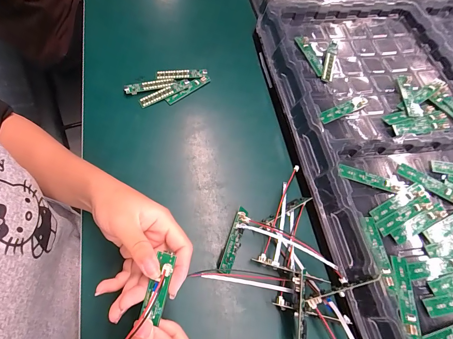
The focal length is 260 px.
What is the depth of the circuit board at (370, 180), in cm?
33.3
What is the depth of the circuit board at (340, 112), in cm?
37.9
